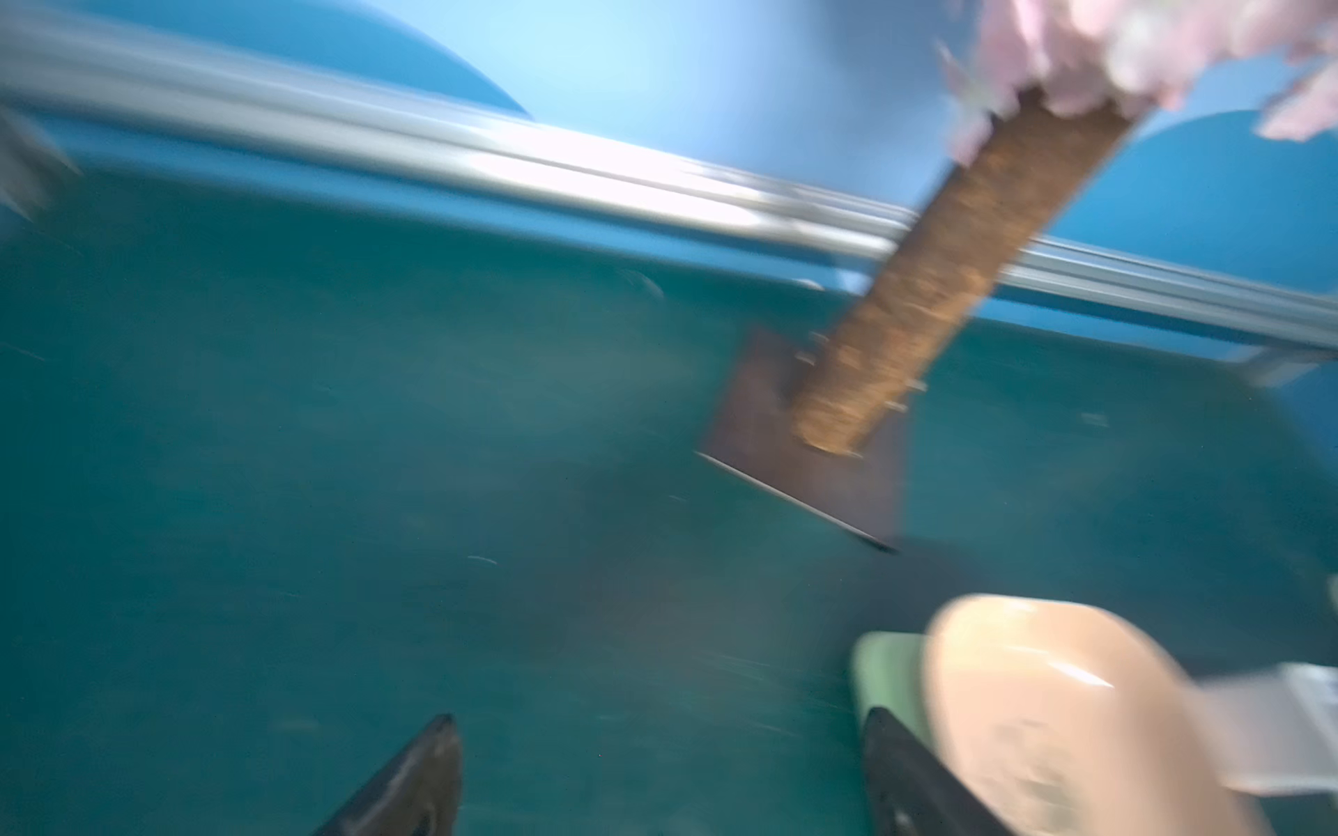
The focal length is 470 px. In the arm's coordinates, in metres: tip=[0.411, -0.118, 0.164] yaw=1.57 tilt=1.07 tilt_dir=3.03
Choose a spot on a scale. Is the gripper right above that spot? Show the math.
Scale: at (886, 669)
Going straight down, the gripper lands at: (598, 757)
Offset right in the image ≈ 0.148 m
Offset up in the image ≈ 0.037 m
Image right, in the arm's axes = (cos(yaw), sin(yaw)) = (cos(1.57), sin(1.57)) = (0.001, 1.000)
Image up, in the arm's axes = (-sin(yaw), cos(yaw)) = (-1.000, 0.001)
Move = offset right · image right + offset up · image up = 0.148 · (0.001, 1.000) + 0.037 · (-1.000, 0.001) = (-0.037, 0.148) m
Target = tip + move = (0.411, -0.118) + (-0.037, 0.148) = (0.374, 0.030) m
Distance to move = √((-0.037)² + 0.148²) = 0.153 m
Lined up (within 0.02 m)? 0.153 ≥ 0.02, so no
